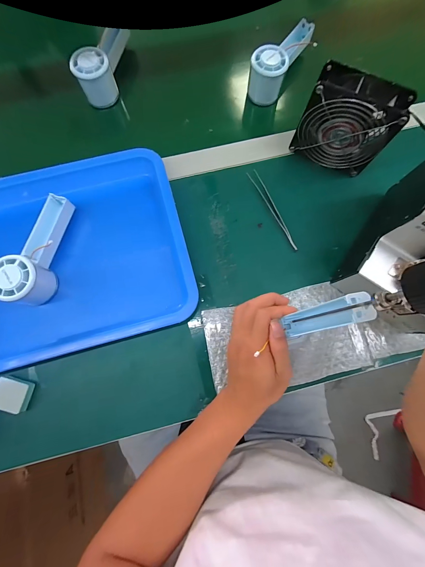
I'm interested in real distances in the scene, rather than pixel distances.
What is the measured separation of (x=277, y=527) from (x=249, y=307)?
22.6cm

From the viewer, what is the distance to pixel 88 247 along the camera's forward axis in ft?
1.34

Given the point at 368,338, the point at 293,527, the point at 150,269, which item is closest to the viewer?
the point at 293,527

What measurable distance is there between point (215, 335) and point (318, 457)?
0.30 meters

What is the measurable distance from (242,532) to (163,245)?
367mm

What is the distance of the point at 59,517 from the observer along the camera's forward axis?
72.1 centimetres

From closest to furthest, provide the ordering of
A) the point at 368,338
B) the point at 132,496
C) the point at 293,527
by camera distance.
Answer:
the point at 293,527, the point at 132,496, the point at 368,338

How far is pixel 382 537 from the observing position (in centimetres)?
24.1

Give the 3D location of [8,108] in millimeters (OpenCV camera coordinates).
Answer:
(-696, -597, 893)

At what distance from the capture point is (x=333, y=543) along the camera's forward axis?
243 millimetres

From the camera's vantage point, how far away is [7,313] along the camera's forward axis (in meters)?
0.39

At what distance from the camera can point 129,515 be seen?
292mm

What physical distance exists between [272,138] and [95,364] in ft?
1.44

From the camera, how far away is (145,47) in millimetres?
1340

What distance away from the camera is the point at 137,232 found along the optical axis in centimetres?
42.0

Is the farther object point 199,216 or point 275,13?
point 275,13

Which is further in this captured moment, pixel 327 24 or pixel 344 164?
pixel 327 24

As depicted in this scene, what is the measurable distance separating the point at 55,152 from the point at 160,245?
0.93 meters

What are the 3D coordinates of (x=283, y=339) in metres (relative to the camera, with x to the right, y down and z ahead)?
(0.077, 0.062, 0.286)

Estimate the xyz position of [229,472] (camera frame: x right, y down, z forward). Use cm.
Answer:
(2.3, 25.1, 34.8)

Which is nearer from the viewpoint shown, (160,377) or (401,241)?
(401,241)

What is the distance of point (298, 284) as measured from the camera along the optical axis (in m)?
0.38

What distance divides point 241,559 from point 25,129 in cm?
129.0
